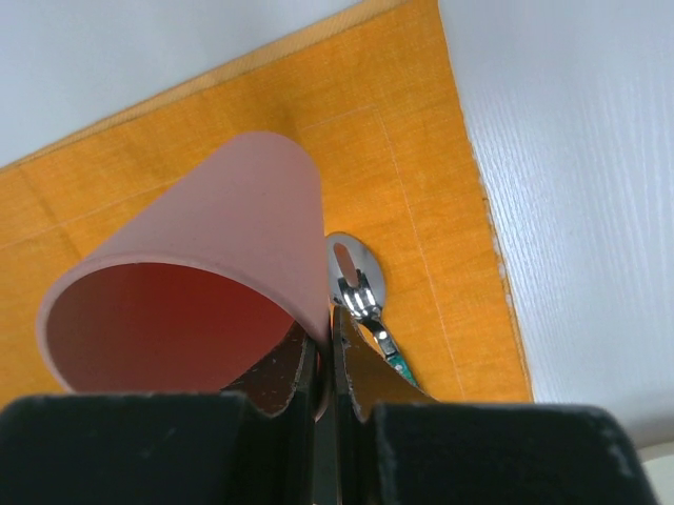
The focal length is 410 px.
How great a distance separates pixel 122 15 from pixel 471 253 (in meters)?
0.264

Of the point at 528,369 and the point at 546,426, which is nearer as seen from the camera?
the point at 546,426

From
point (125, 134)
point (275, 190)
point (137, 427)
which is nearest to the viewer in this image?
point (137, 427)

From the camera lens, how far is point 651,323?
283mm

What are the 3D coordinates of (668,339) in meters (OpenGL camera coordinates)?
(0.232, -0.058, -0.285)

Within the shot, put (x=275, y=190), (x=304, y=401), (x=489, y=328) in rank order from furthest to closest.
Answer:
(x=489, y=328) → (x=275, y=190) → (x=304, y=401)

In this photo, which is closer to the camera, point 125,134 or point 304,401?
point 304,401

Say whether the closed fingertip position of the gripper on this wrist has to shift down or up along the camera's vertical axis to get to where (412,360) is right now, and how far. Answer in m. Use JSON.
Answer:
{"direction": "down", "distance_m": 0.057}

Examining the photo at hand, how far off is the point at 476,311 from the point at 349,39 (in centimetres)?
19.5

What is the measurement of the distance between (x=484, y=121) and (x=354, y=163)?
0.083m

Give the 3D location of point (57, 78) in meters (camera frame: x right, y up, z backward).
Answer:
(-0.180, 0.115, -0.263)

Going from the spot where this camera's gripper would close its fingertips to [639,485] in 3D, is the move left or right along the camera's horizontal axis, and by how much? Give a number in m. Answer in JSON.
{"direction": "right", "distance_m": 0.026}

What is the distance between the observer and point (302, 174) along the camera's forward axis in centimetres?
20.1

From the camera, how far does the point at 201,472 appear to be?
0.030 m

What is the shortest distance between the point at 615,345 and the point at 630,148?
0.138 meters

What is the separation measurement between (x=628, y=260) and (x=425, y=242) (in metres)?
0.134

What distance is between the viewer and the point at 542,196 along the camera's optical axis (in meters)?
0.260

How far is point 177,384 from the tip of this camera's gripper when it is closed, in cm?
6.0

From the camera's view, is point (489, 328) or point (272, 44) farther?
point (489, 328)

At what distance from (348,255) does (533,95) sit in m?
0.149

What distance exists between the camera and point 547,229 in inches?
10.53

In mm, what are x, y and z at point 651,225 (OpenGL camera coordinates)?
(201, 19, -261)

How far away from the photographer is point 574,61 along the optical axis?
0.234m

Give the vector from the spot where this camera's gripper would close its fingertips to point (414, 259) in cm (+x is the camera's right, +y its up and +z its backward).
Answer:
(5.6, 1.8, -13.1)

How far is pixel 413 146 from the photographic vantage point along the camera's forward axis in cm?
25.6

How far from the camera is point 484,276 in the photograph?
0.279 m

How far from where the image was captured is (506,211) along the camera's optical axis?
266mm
